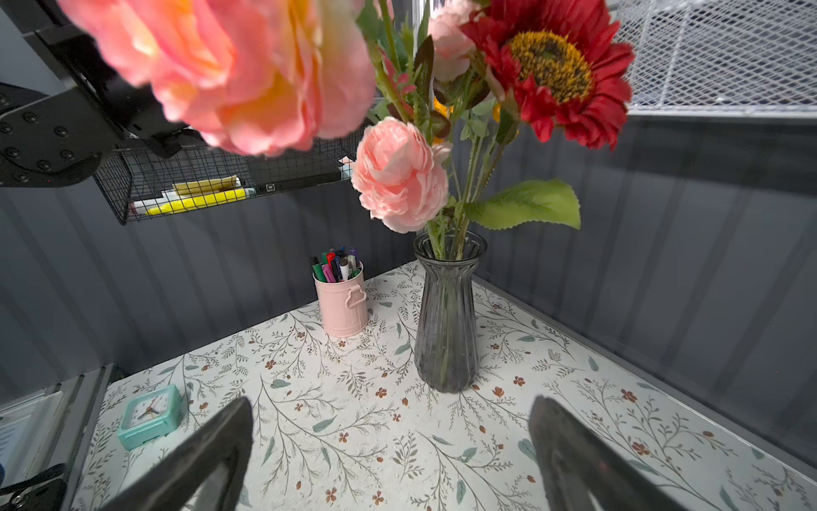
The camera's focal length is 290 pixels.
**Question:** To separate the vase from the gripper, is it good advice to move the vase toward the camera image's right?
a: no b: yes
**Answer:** b: yes

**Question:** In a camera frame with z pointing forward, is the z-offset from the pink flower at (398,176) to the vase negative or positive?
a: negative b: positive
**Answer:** b: positive

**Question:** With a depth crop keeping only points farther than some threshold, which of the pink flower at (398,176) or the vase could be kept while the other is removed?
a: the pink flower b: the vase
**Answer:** b: the vase

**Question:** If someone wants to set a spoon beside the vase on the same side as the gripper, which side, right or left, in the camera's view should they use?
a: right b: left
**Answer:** b: left

